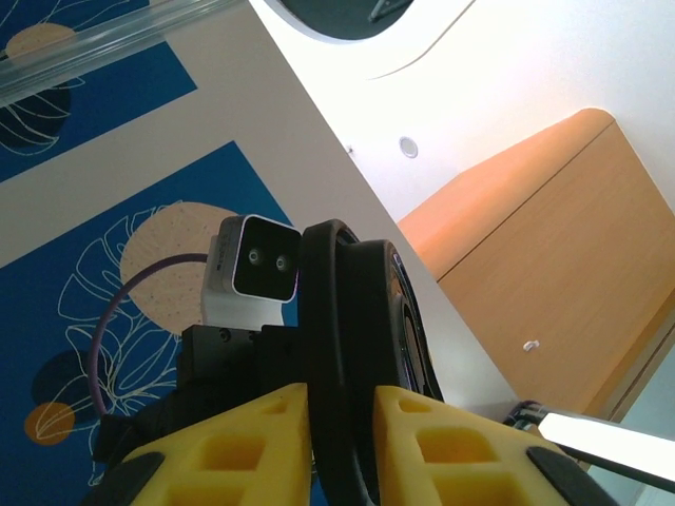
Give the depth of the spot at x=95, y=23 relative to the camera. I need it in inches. 25.5 inches
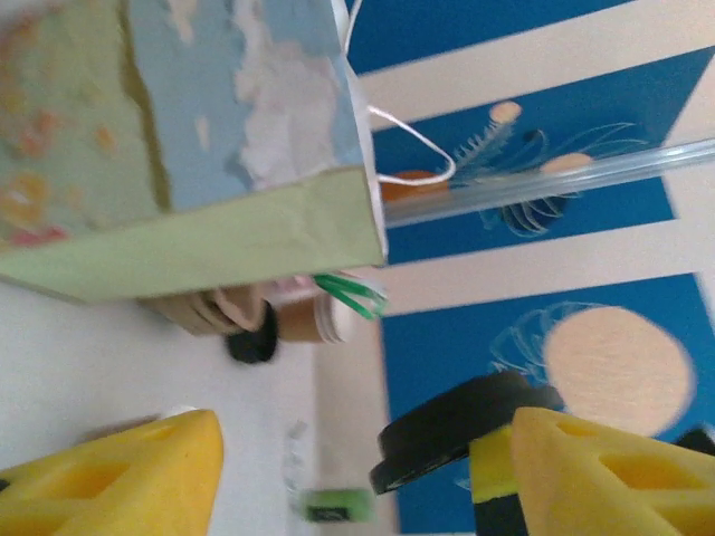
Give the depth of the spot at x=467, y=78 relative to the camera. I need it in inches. 26.6 inches
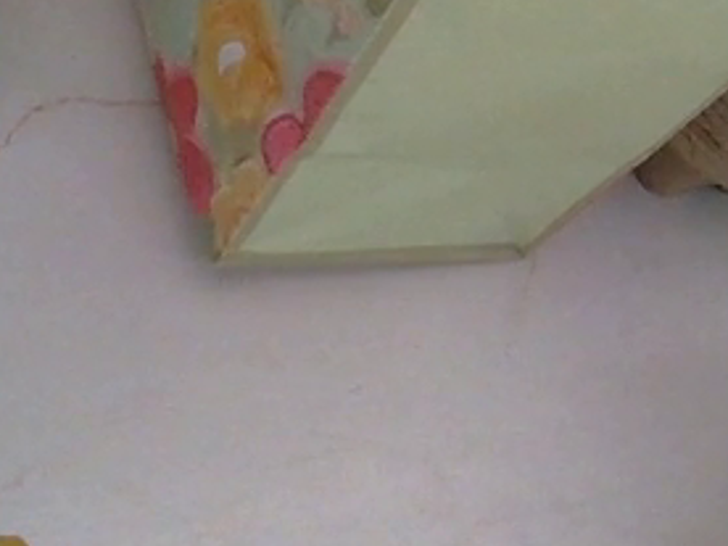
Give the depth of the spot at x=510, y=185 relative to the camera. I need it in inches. 11.3 inches
